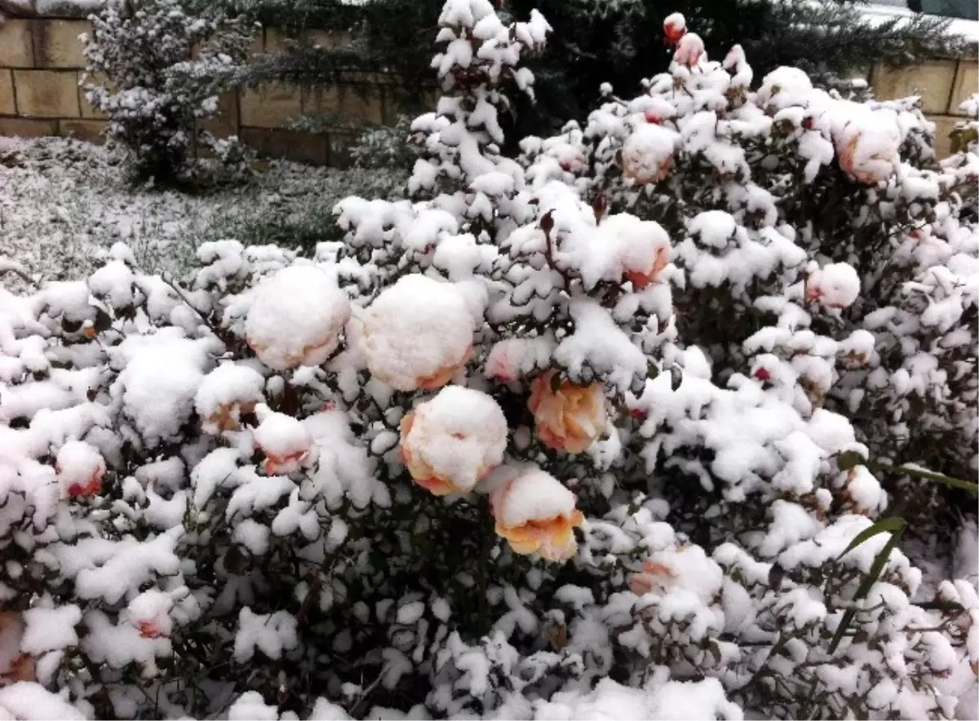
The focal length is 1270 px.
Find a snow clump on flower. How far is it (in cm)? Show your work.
Location: (416, 333)
Opposite edges: (373, 376), (459, 292)
Span in the image = sqrt((459 - 373)^2 + (376 - 292)^2) = 120 px
Actual span ≈ 9.6 cm
Depth = focal length * actual span / span in the image = 1270 * 9.6 / 120 = 101.6 cm
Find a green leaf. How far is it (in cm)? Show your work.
Location: (866, 584)
Opposite edges: (829, 652), (901, 519)
Span in the image = sqrt((901 - 829)^2 + (652 - 519)^2) = 151 px
Actual span ≈ 14.2 cm
Depth = focal length * actual span / span in the image = 1270 * 14.2 / 151 = 119.4 cm
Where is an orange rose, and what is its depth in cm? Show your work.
Location: (454, 440)
Opposite edges: (414, 479), (494, 400)
Span in the image = sqrt((494 - 414)^2 + (479 - 400)^2) = 112 px
Actual span ≈ 9.0 cm
Depth = focal length * actual span / span in the image = 1270 * 9.0 / 112 = 102.1 cm
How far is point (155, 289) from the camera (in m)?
1.301
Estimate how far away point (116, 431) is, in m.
1.160
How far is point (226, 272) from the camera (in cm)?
128.1
